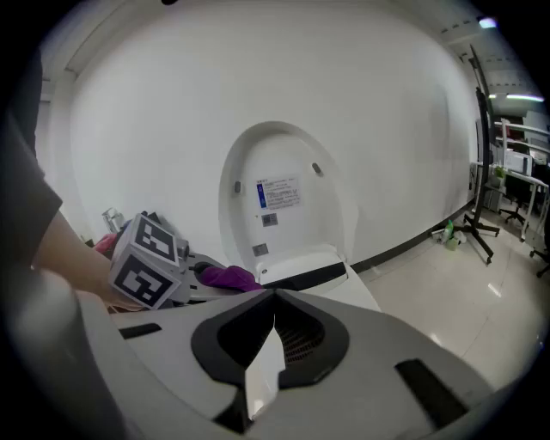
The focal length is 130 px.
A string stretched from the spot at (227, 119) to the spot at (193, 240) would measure 622 millimetres.
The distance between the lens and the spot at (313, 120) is 500 millimetres.
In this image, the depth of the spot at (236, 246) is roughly 425 millimetres.
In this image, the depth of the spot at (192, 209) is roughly 587 millimetres.
